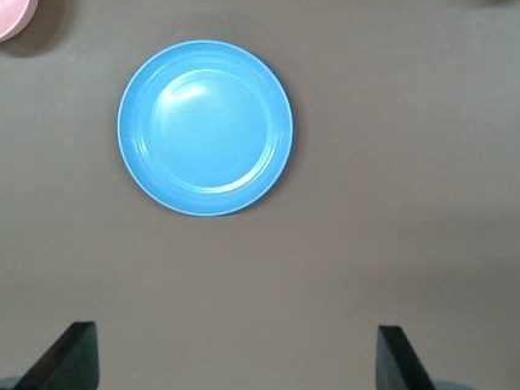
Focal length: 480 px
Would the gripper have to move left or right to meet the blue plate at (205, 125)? Confirmed: left.
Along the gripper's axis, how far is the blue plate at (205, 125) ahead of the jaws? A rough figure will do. Approx. 40 cm.
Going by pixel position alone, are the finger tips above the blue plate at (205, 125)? No.
